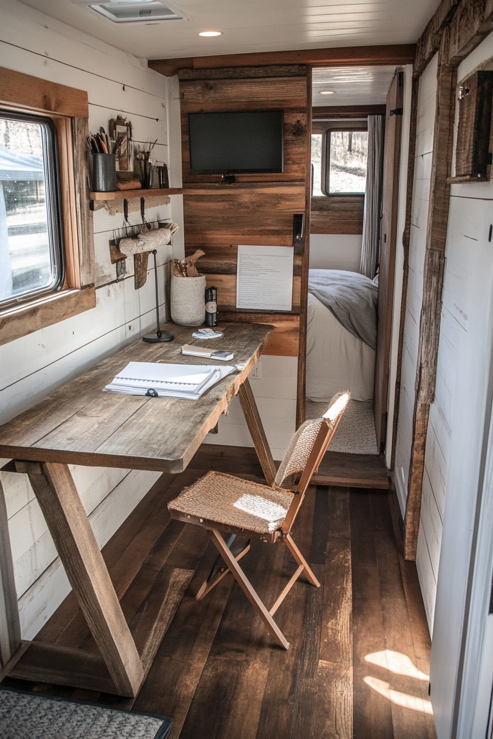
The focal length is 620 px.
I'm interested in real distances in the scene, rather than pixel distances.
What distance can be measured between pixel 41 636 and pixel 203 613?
0.59 m

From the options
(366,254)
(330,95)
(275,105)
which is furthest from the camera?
(366,254)

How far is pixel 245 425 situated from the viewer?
3596 mm

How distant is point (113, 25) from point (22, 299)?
110cm

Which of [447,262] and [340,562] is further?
[340,562]

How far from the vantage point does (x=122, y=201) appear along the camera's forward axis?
8.95ft

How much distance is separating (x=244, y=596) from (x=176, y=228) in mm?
1853

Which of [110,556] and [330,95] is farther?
[330,95]

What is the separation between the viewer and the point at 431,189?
2309 millimetres

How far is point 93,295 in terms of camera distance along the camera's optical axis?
2504 millimetres

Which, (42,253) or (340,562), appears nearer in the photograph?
(42,253)

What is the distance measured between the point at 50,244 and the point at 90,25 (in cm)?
82

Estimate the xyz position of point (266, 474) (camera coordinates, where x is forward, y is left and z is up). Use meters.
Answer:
(3.35, -0.11, -0.57)

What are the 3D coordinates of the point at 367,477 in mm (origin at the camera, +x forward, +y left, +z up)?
(3379, -662, -593)

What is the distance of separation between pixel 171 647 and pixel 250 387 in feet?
4.92

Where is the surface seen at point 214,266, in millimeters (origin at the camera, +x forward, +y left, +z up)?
(3436, 176, 572)

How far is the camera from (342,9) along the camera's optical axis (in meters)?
2.21

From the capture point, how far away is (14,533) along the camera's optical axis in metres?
2.06

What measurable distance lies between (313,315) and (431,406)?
7.06ft

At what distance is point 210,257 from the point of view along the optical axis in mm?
3438

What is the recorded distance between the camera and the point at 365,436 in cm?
396

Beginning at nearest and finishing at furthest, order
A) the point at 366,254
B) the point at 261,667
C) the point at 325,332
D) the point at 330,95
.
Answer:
the point at 261,667
the point at 325,332
the point at 330,95
the point at 366,254

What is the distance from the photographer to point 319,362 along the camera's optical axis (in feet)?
14.7
